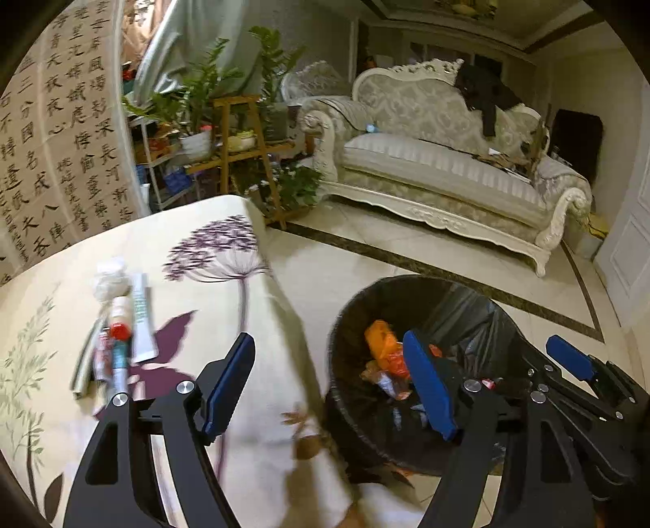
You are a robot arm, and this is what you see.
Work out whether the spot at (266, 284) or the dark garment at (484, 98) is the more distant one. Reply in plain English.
The dark garment at (484, 98) is farther.

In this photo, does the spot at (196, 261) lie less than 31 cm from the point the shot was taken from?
Yes.

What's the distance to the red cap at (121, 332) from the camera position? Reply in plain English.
The camera is 15.1 cm from the red cap at (121, 332).

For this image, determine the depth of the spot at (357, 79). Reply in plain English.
166.7 cm.

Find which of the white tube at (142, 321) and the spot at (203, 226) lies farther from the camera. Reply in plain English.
The spot at (203, 226) is more distant.

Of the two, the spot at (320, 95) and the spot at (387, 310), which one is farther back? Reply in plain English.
That would be the spot at (320, 95).

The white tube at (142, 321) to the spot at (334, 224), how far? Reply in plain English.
My estimate is 137.4 cm.

